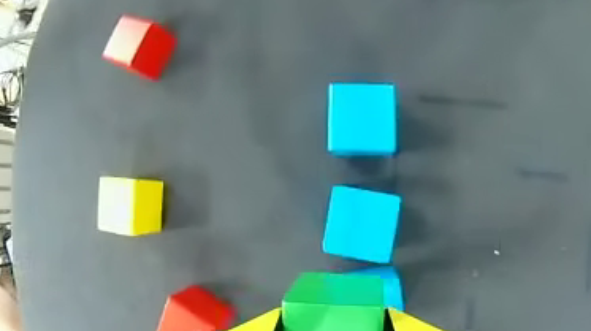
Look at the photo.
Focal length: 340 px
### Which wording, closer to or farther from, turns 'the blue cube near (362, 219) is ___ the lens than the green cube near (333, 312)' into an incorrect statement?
Closer to

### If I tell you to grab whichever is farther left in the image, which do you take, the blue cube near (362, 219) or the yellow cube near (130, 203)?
The yellow cube

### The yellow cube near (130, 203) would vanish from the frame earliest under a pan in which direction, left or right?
Right

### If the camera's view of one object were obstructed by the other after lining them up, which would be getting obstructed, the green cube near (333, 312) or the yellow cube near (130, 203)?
The yellow cube

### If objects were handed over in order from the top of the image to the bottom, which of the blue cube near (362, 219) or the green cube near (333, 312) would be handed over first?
The blue cube

